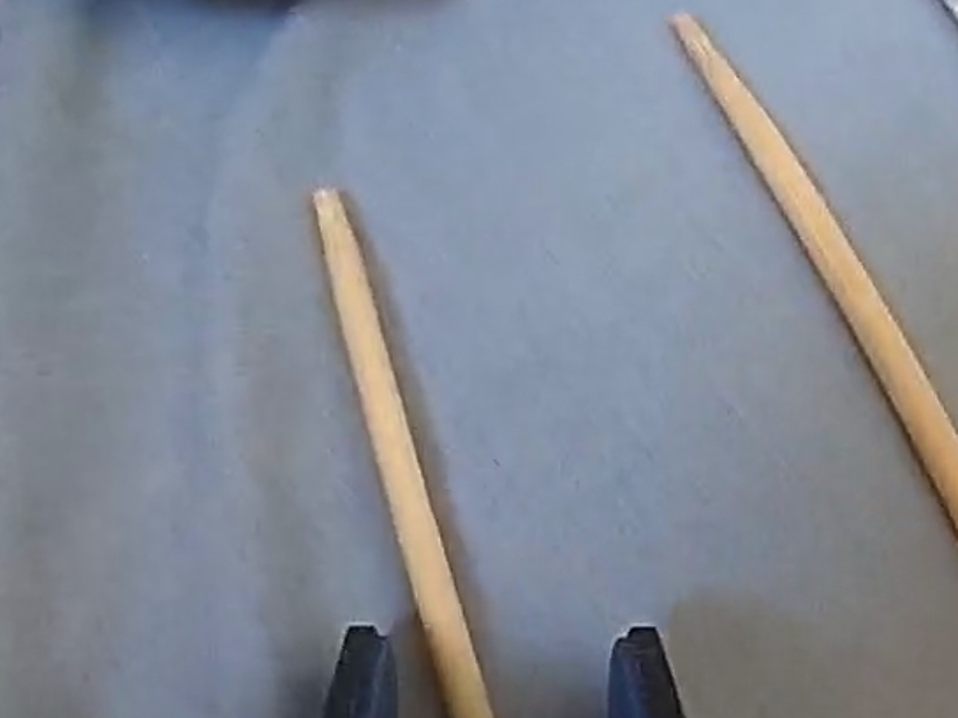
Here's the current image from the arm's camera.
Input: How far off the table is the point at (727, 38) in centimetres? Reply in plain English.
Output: Relative to the table, the height of the point at (727, 38) is 0.0 cm.
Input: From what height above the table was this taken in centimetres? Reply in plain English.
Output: The lens's height over the table is 12.9 cm.
